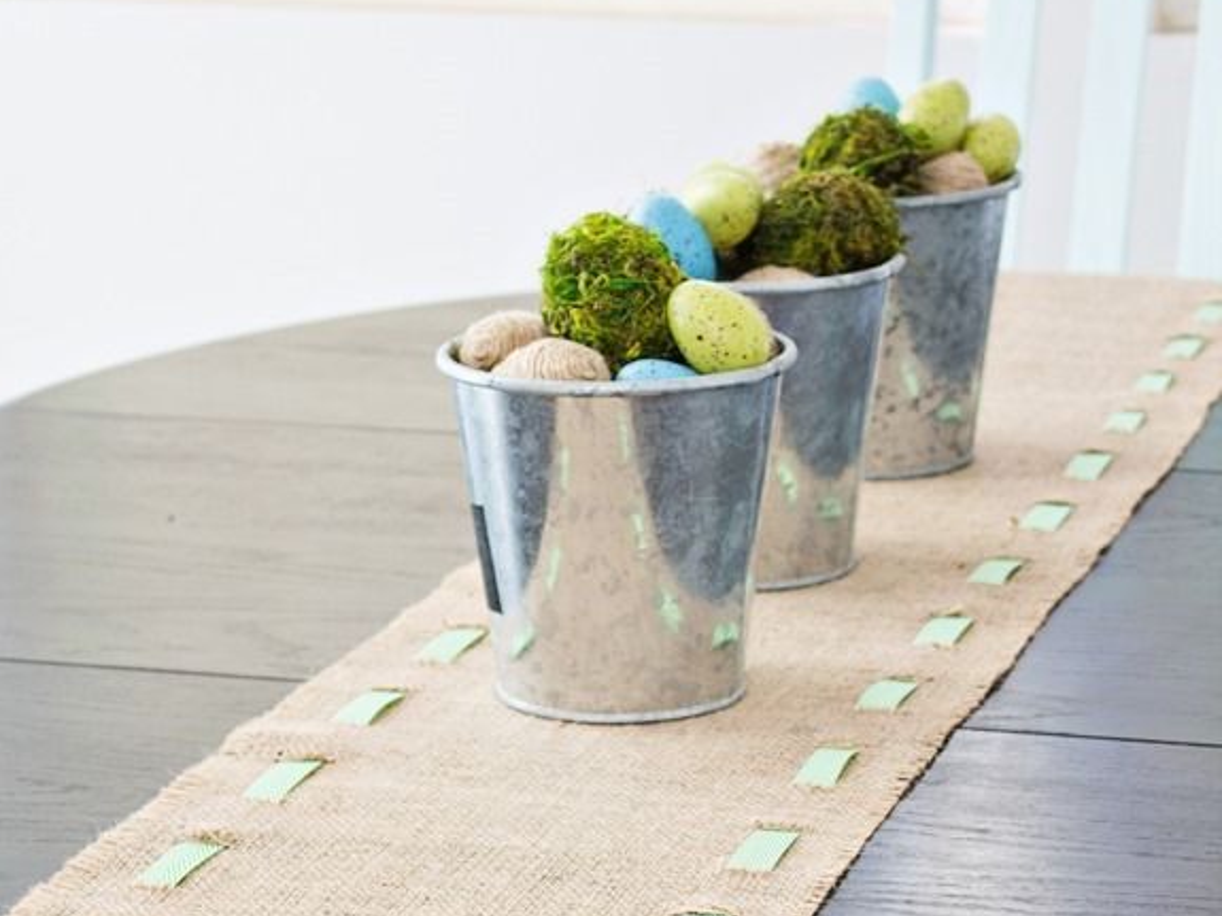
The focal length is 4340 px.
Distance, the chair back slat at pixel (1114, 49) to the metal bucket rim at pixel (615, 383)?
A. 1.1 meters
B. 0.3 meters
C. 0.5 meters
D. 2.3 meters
A
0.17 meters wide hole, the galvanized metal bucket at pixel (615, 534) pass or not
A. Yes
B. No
A
